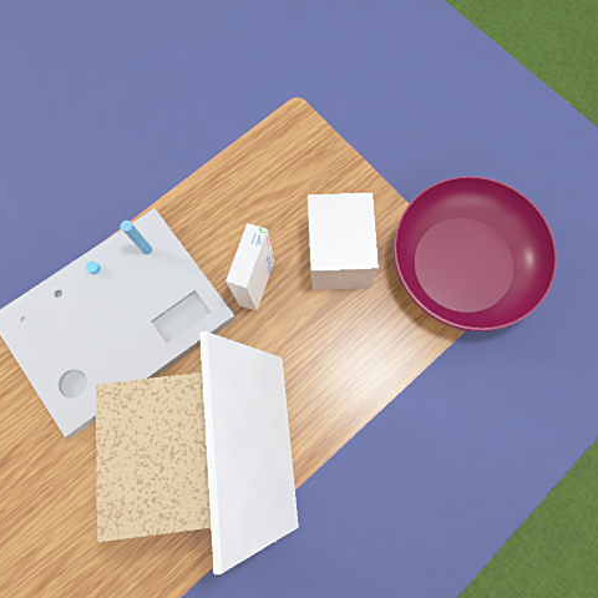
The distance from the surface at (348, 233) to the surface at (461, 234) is 13.3 cm.
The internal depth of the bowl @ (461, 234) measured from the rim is 4.0 cm.
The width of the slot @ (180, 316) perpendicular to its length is 2.6 cm.
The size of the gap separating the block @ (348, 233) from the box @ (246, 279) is 3.5 cm.
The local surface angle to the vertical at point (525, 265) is 50 degrees.
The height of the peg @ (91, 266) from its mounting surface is 0.8 cm.
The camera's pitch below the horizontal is 75 degrees.
